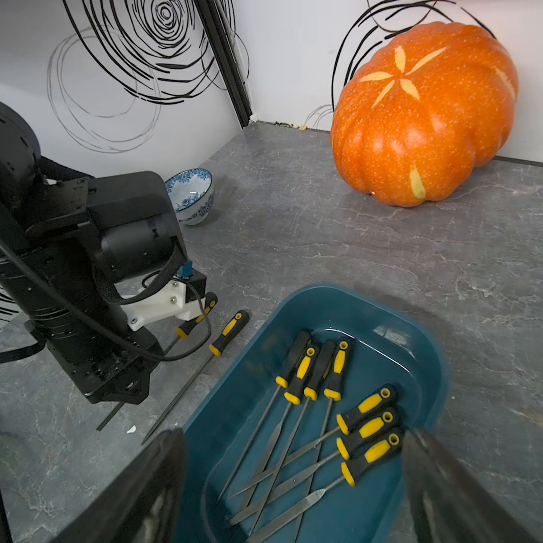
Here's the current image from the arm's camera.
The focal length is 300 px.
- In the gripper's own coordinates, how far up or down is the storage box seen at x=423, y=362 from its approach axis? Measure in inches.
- 4.0 inches down
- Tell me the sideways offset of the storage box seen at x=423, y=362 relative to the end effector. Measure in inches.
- 4.5 inches to the right
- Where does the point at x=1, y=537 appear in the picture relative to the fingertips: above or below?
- Below
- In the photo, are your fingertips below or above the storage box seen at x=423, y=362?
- Below
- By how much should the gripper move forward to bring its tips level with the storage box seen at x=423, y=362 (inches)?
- Roughly 5.8 inches
